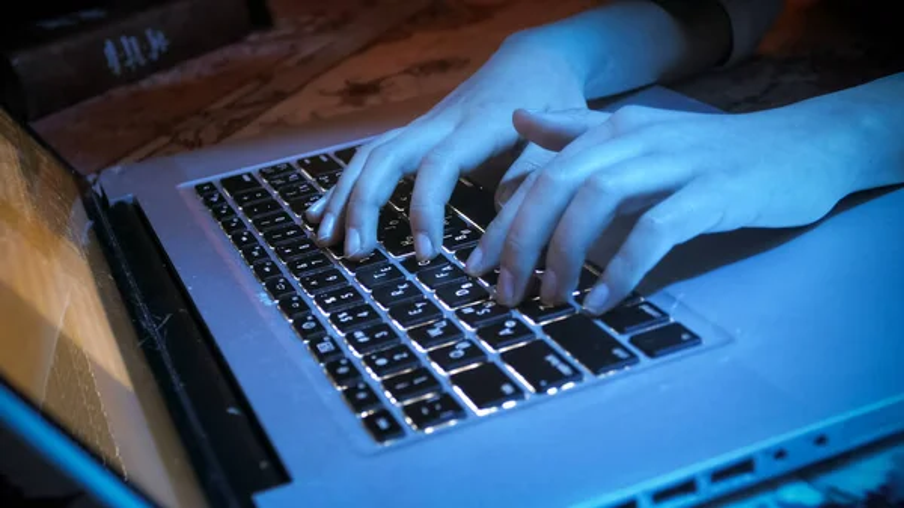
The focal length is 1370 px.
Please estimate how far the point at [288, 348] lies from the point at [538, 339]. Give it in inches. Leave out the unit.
4.3

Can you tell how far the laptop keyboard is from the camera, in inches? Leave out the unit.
24.3

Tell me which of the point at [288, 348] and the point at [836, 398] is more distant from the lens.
point at [288, 348]

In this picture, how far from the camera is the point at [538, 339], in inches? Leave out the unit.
22.8

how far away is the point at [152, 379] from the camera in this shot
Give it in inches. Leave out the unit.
23.3

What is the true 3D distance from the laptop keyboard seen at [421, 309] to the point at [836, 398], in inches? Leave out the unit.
7.5

